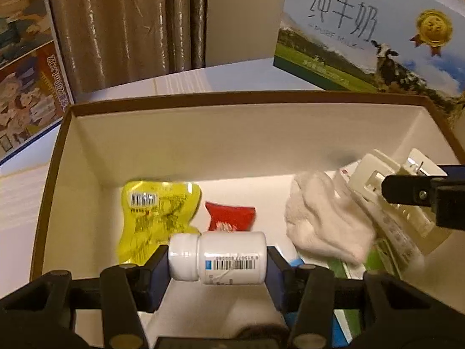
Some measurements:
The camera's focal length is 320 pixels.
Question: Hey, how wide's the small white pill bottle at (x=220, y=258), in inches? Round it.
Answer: 1

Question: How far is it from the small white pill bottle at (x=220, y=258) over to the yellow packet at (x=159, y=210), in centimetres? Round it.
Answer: 17

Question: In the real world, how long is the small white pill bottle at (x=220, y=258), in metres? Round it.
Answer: 0.04

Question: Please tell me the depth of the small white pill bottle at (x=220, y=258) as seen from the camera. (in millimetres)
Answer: 137

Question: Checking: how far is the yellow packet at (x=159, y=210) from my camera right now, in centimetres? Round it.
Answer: 29

